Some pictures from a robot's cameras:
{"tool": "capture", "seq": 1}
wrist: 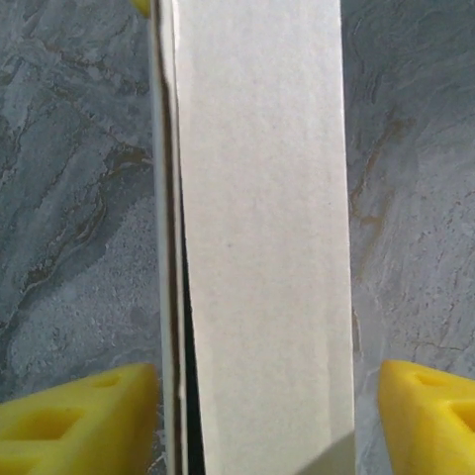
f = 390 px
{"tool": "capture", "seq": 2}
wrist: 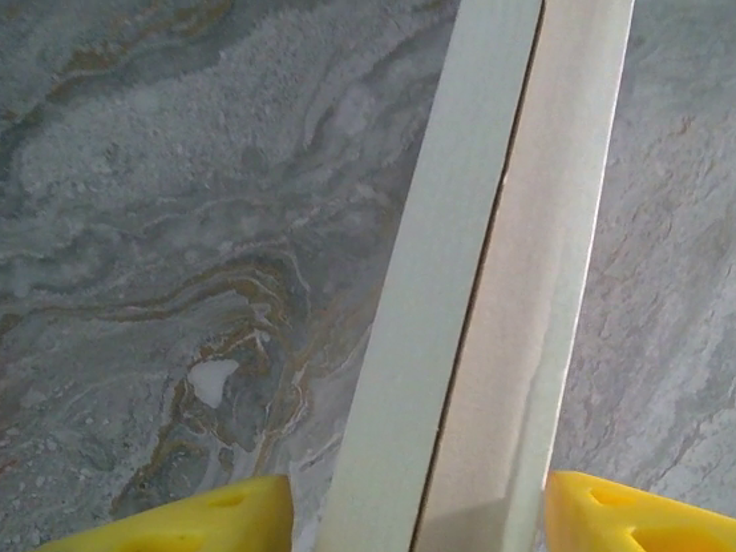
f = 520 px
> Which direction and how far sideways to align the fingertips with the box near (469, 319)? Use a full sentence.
With respect to the gripper tips, the lateral displacement of the box near (469, 319) is 0.009 m to the right.
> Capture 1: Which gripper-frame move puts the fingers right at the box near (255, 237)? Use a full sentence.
Reaching the box near (255, 237) means the fingers travel 0.002 m to the left, 0.047 m up and 0.016 m back.
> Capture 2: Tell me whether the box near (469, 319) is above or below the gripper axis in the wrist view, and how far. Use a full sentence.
On the wrist cam picture, the box near (469, 319) is away from where the fingers aim, vertically, by 0.030 m up.
